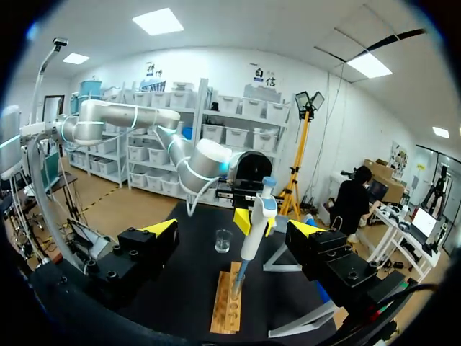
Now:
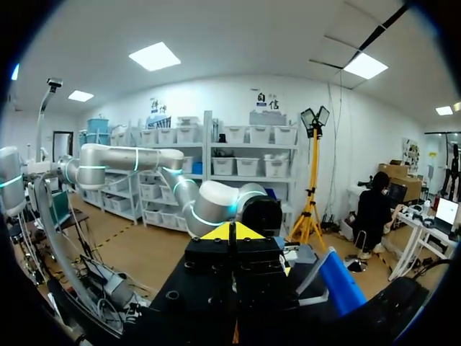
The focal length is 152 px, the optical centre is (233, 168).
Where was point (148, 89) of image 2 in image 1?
[146, 53]
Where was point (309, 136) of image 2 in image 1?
[300, 117]
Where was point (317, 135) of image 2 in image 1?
[308, 118]
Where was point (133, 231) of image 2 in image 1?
[118, 193]
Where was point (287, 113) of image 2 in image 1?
[282, 92]
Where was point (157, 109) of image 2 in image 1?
[153, 72]
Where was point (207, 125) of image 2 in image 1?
[202, 92]
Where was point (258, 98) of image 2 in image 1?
[256, 73]
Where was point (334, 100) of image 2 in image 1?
[331, 89]
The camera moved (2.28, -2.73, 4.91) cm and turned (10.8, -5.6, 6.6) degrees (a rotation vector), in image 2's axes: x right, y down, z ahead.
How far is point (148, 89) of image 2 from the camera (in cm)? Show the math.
In image 1: (146, 53)
Lens distortion: too large to triangulate
Depth by eye: about 250.2 cm
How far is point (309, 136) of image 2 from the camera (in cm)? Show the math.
In image 1: (300, 117)
Lens distortion: too large to triangulate
Depth by eye: about 196.7 cm
